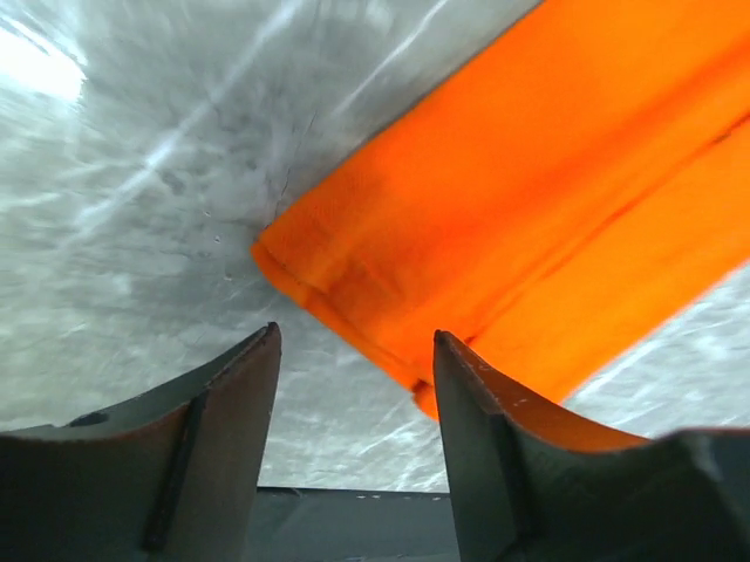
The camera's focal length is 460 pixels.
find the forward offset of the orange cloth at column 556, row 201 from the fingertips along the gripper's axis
0.068 metres

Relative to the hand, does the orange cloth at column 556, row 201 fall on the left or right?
right

